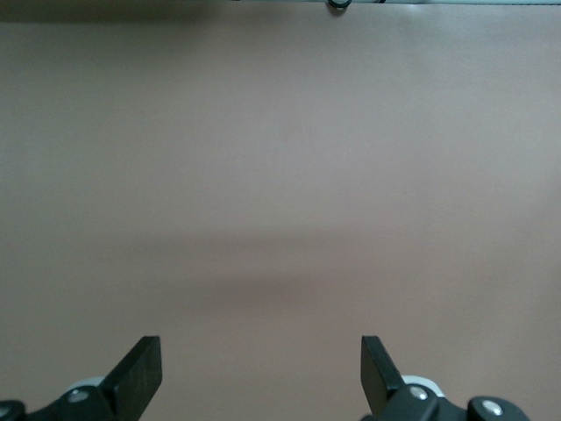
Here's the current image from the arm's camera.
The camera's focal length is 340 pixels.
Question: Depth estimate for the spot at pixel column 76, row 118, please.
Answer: ~521 mm

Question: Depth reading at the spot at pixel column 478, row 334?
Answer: ~575 mm

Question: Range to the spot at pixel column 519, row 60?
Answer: ~539 mm

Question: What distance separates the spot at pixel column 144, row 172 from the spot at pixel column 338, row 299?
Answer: ~373 mm

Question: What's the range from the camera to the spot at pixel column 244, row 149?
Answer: ~534 mm

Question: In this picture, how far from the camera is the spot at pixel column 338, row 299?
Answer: ~560 mm

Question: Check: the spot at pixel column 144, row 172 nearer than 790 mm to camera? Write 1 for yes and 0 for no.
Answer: 1

